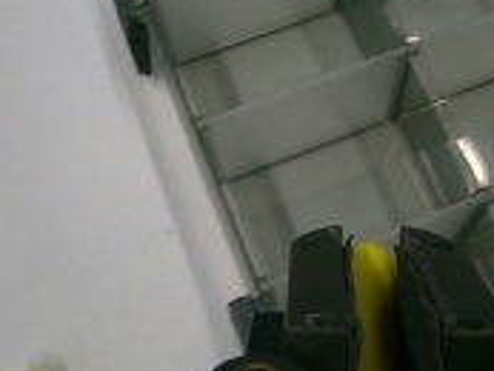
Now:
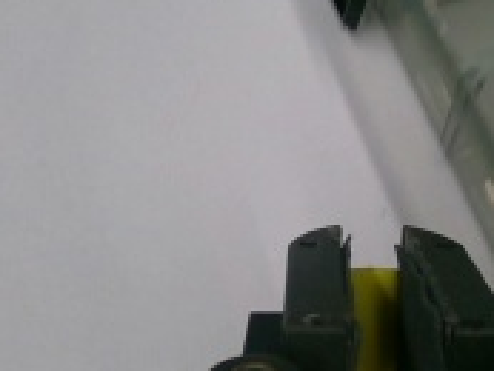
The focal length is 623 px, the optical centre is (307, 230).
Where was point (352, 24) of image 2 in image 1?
[146, 69]
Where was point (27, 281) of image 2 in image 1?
out of view
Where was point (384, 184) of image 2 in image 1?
[171, 206]
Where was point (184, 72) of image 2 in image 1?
[6, 112]
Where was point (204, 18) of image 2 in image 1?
[26, 64]
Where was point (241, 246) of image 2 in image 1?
[47, 263]
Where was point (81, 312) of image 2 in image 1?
out of view
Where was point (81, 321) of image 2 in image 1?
out of view
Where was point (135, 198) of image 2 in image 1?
out of view
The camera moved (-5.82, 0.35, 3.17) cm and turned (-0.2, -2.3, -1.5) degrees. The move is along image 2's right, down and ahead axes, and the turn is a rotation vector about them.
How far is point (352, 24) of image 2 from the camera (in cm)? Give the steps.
In image 1: (146, 69)
Lens distortion: small
Without the rotation = (146, 69) rotated by (0.2, 2.3, 1.5) degrees = (177, 64)
Disparity in x = 177 − 352 = -175 px
Pixels from centre = 177 − 307 = -130 px
Depth = (focal length × move right − pixels from centre × move ahead) ÷ disparity = (623 × (-5.82) − (-130) × 3.17) ÷ (-175) = (-3625.86 − (-412.1)) ÷ (-175) = -3213.76 ÷ (-175) = 18.4 cm
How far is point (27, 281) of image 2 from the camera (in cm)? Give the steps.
In image 1: out of view, so can't triangulate
Depth ≈ 17.4 cm
